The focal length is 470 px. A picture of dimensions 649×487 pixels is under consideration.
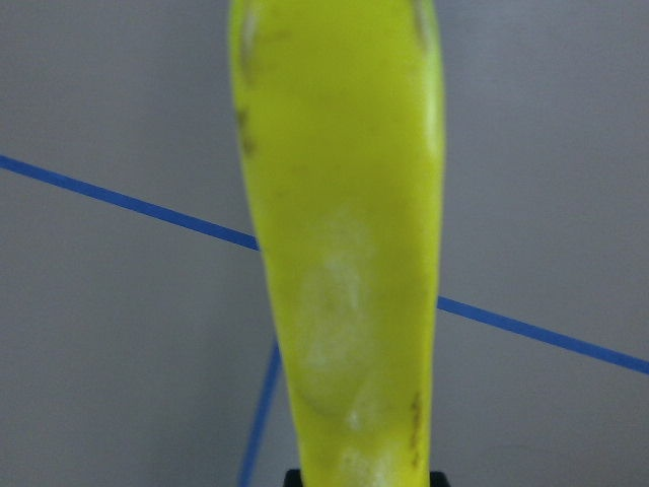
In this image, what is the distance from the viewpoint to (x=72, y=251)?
0.379 meters

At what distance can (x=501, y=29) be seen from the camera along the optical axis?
0.327 m

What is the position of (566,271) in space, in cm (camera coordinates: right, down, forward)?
(18.0, 2.2, 34.8)

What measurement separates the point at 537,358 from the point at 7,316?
43.4 centimetres

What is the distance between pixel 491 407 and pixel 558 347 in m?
0.070

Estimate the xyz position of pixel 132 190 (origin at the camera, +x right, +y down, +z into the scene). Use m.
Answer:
(-0.151, -0.041, 0.367)

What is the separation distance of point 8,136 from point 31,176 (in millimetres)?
35

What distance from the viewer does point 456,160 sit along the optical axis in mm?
343

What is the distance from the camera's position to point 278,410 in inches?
15.16

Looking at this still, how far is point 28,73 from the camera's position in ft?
1.181

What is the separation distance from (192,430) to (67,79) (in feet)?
0.980

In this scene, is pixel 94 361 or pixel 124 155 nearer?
pixel 124 155

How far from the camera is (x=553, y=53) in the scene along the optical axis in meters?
0.326

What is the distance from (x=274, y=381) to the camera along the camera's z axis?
382 millimetres

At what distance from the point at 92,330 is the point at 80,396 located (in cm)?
6.1

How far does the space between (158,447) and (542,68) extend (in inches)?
16.75

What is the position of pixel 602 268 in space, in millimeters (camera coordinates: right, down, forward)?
(206, 20, 346)

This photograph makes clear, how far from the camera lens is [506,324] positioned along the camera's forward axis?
35.8cm

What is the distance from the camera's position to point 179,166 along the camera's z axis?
361mm

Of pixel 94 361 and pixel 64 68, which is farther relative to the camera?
pixel 94 361

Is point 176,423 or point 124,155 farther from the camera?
point 176,423
